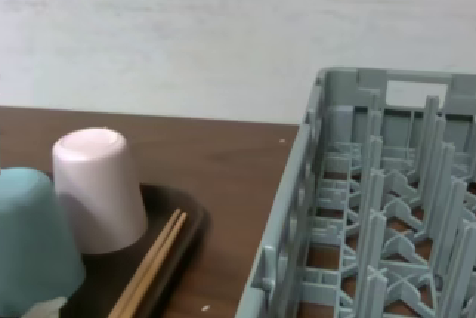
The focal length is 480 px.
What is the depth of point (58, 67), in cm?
64.1
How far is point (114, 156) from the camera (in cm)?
36.2
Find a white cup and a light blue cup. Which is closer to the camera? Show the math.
White cup: pixel (95, 172), depth ~ 35.7 cm
Light blue cup: pixel (27, 268), depth ~ 31.3 cm
Comparison: 31.3 < 35.7
Closer to the camera: light blue cup
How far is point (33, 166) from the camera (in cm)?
52.4
